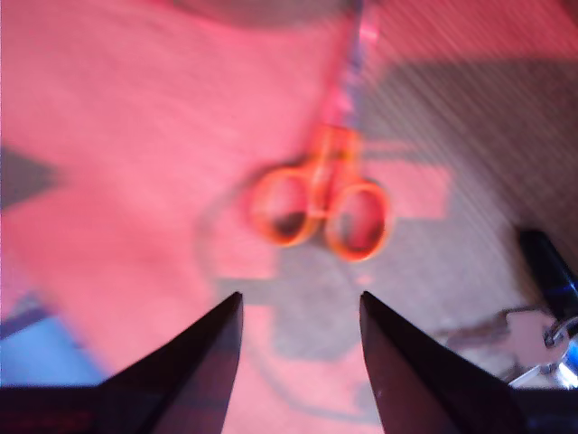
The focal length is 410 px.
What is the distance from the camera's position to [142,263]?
0.18 m

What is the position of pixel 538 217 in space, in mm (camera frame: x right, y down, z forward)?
(91, 0, 155)

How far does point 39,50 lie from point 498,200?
194 millimetres

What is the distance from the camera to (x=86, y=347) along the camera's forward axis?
191 millimetres

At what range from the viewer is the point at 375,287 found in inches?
6.60

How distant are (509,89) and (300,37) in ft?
0.26

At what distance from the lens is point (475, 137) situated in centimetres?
15.3

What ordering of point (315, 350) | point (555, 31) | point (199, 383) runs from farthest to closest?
point (315, 350), point (555, 31), point (199, 383)

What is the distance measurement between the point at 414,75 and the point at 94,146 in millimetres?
133

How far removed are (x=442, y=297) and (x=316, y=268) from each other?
0.167ft

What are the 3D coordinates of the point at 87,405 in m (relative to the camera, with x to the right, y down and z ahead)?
(-0.027, 0.025, 0.055)

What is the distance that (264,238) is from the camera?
17.1 centimetres

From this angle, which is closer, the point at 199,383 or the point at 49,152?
the point at 199,383

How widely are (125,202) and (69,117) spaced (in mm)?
42

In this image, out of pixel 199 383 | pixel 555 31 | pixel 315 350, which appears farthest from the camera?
pixel 315 350

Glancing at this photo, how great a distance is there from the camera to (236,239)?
0.17 meters

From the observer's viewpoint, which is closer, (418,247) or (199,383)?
(199,383)

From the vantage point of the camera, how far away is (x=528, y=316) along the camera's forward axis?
0.16 m

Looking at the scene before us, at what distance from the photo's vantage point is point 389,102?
0.16 m

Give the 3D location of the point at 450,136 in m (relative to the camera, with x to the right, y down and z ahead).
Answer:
(0.058, -0.030, 0.154)

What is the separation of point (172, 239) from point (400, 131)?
0.10m

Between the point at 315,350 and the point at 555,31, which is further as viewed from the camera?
the point at 315,350

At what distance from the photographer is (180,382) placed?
0.262 ft
